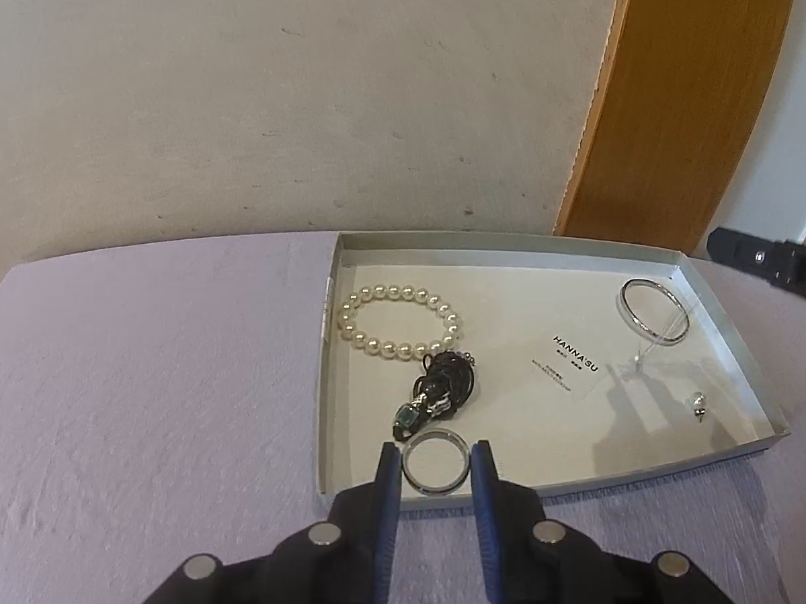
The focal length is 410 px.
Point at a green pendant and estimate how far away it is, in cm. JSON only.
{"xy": [438, 386], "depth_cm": 21.4}
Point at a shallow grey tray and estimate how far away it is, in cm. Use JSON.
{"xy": [738, 346], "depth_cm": 25.6}
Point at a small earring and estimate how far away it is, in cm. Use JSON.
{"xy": [698, 404], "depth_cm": 23.5}
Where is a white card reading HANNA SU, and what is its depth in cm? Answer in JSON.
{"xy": [565, 362], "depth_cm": 25.5}
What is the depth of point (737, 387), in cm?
25.5
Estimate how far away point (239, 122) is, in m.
0.254
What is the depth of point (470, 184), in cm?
32.1
